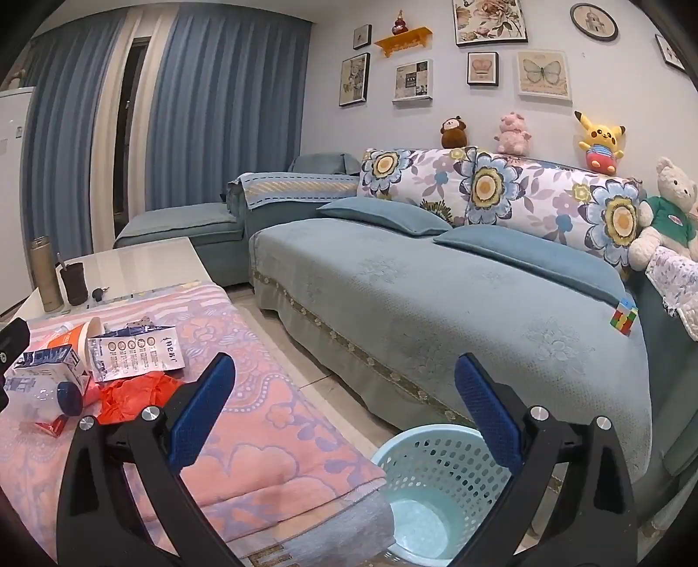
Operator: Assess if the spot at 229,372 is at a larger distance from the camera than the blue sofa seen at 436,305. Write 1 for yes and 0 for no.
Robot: 0
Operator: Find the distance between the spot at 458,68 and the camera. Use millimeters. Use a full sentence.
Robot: Looking through the camera, the spot at 458,68 is about 1088 millimeters away.
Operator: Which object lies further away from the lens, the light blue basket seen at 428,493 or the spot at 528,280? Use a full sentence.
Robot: Between the light blue basket seen at 428,493 and the spot at 528,280, the greater distance from the camera belongs to the spot at 528,280.
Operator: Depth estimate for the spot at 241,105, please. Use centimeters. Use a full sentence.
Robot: The camera sees the spot at 241,105 at a depth of 195.7 centimeters.
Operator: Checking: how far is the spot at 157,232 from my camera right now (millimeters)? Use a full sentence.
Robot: In camera coordinates, the spot at 157,232 has a depth of 1068 millimeters.
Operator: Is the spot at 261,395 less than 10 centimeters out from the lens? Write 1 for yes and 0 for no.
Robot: 0
